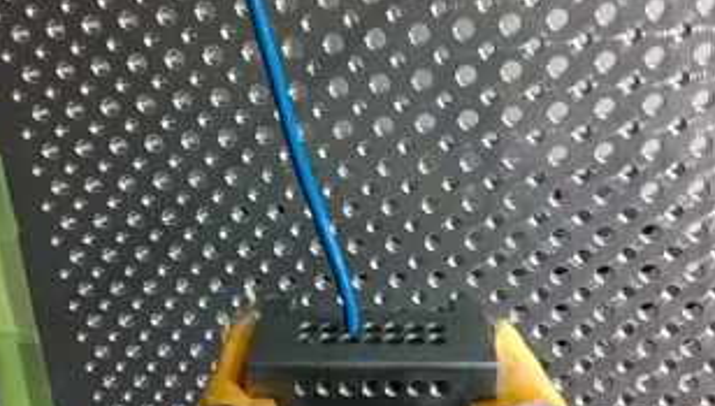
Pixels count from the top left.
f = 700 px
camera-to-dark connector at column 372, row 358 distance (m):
0.11
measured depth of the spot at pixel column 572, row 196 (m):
0.33
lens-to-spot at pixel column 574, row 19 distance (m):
0.31
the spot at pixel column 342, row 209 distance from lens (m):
0.35
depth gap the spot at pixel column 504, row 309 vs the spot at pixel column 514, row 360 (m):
0.23
